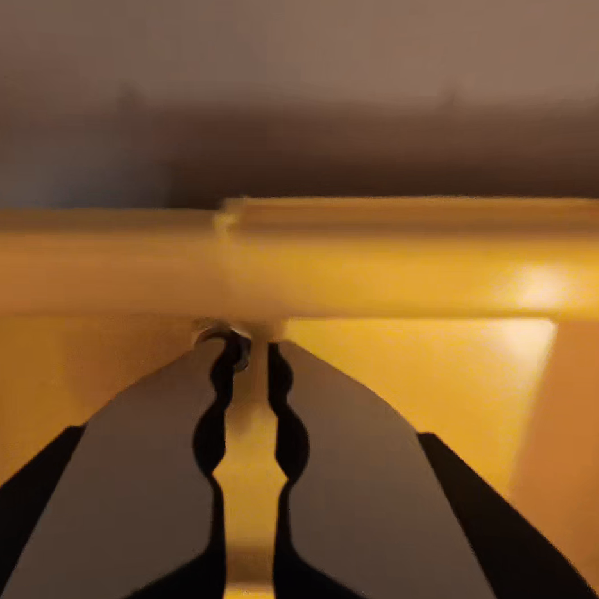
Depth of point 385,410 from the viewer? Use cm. Roughly 10.3 cm
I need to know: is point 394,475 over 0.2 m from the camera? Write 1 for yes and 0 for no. 0
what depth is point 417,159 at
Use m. Roughly 0.139 m
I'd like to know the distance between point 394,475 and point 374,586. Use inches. Roughly 0.9 in
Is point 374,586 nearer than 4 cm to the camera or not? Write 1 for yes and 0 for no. 0
